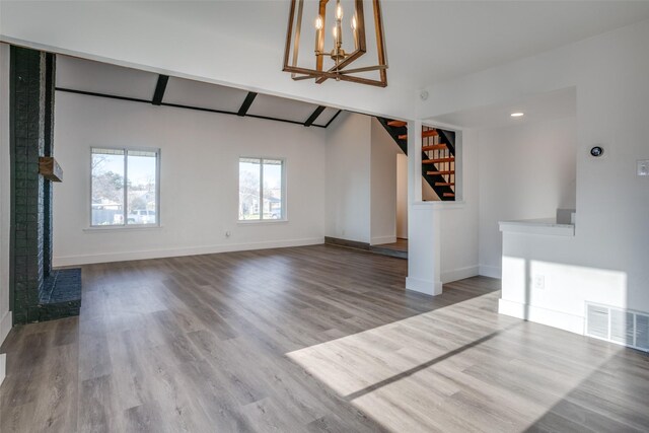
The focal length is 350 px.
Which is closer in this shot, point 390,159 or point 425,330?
point 425,330

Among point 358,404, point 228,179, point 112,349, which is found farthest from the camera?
point 228,179

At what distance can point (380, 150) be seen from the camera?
8.03 meters

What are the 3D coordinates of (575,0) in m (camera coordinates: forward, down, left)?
(2.50, -1.54, -1.79)

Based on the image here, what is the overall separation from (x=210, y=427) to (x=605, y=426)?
2037mm

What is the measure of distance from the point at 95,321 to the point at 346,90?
3.46 meters

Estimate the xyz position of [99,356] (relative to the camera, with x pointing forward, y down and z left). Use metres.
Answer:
(2.61, 1.04, 1.67)

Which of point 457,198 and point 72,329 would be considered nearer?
point 72,329

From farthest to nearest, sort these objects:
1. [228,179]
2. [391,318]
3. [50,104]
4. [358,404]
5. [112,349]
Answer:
1. [228,179]
2. [50,104]
3. [391,318]
4. [112,349]
5. [358,404]

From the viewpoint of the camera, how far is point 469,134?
16.7 feet

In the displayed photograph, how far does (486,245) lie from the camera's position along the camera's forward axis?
5.22m

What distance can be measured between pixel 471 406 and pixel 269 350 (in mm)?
1469

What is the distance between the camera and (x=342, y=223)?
8703 millimetres

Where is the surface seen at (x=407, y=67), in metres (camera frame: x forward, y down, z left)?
(3.82, -1.63, -0.90)

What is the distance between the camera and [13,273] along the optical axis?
3207 mm

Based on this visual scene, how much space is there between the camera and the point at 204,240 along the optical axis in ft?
24.7

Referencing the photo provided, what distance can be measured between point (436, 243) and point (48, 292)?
439cm

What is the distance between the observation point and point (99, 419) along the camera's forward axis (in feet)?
6.09

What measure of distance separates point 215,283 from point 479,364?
3.57 m

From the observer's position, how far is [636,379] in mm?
2279

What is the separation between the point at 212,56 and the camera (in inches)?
120

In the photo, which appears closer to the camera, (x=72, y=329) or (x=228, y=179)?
(x=72, y=329)

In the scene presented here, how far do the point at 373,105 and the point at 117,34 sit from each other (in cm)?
262
